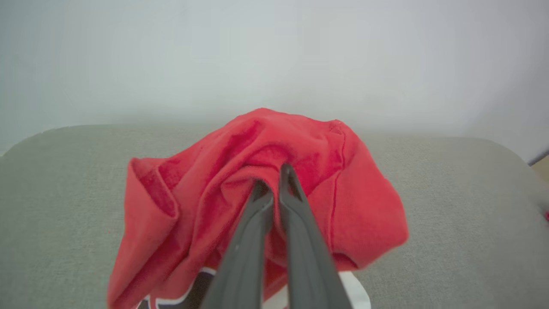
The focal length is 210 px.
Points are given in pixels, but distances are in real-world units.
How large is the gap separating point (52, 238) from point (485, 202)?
583 millimetres

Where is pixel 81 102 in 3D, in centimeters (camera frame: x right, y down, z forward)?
(-42.6, -10.4, 45.1)

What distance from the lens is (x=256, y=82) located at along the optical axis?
0.459 meters

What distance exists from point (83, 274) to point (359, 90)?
0.557 m

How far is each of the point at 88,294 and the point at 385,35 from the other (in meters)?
0.574

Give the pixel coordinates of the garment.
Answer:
(342, 193)

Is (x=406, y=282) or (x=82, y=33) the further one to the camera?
(x=82, y=33)

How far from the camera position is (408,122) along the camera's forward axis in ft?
1.931

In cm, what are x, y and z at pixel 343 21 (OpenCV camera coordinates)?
(13.2, -23.6, 38.1)

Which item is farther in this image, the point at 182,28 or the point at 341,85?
the point at 341,85

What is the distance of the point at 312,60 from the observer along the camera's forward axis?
1.421 ft

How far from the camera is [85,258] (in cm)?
19.8

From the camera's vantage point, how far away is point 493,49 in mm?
442

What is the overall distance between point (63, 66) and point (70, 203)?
12.81 inches

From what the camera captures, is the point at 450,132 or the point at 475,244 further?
the point at 450,132

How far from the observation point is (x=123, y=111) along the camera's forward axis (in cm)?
48.1

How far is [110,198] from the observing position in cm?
24.3

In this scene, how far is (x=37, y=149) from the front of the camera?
0.295 metres
